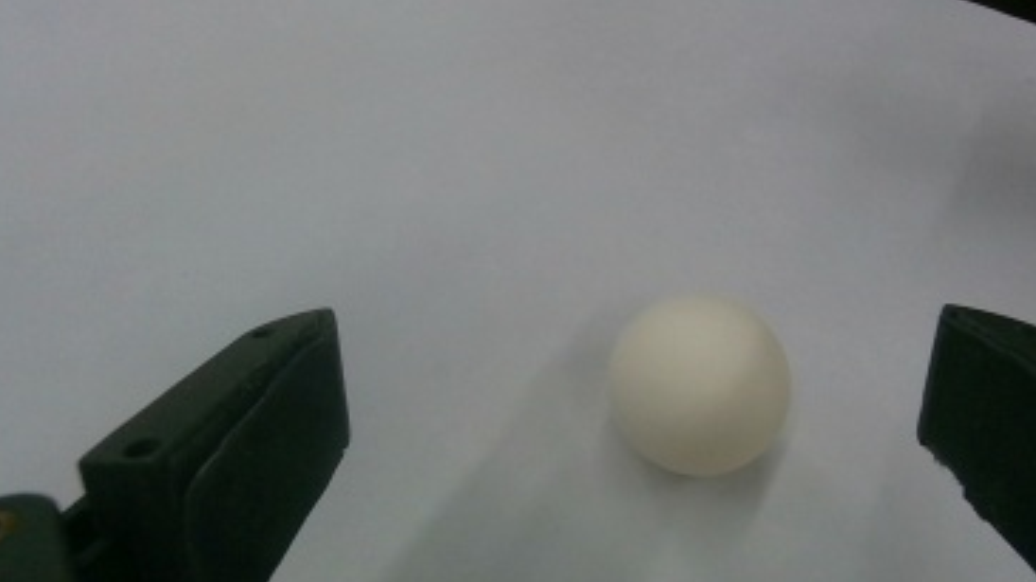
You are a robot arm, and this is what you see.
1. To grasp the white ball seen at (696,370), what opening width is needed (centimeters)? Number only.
3.7
